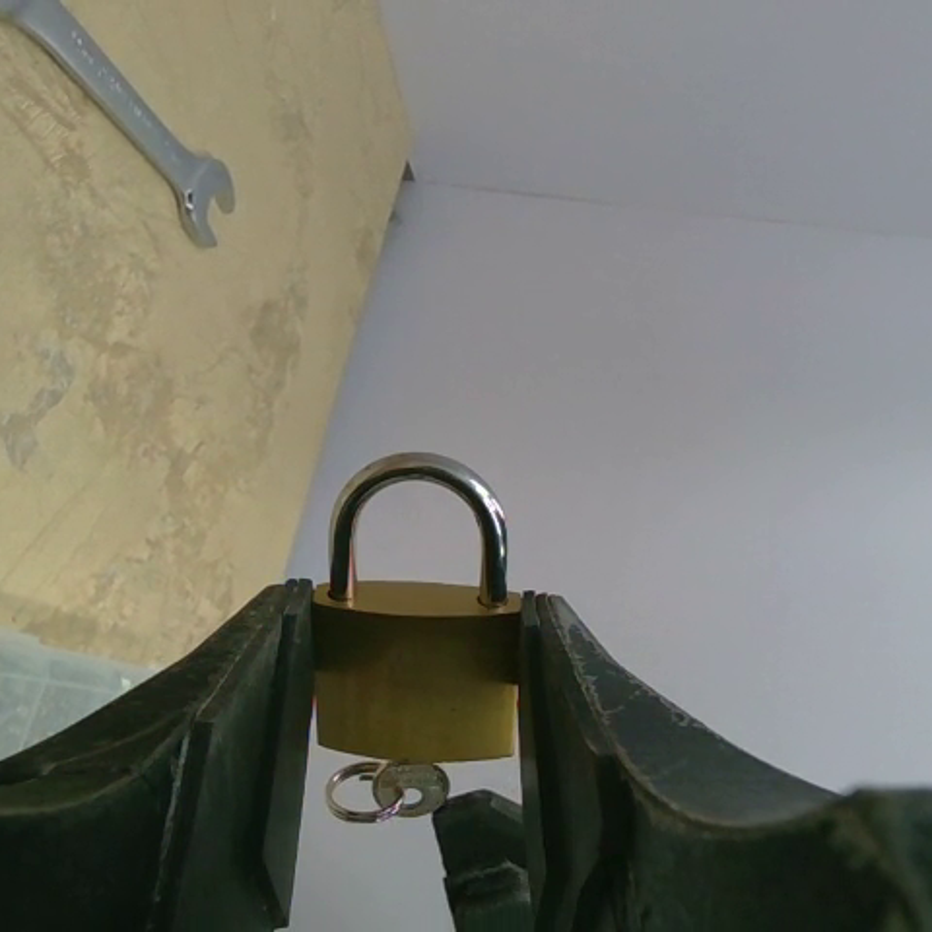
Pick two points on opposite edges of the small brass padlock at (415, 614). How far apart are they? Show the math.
Physical size ≈ 5.4 cm
Edges: (409, 762), (423, 456)
Size in pixels = sqrt((423 - 409)^2 + (762 - 456)^2) = 306 px
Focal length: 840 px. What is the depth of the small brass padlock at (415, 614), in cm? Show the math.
Distance = focal length * physical size / size in pixels = 840 * 5.4 / 306 = 14.8 cm
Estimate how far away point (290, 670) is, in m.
0.117
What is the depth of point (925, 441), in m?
0.724
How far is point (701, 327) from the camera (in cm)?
78.7
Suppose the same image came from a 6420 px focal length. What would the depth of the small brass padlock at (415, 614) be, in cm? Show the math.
Distance = focal length * physical size / size in pixels = 6420 * 5.4 / 306 = 113.3 cm
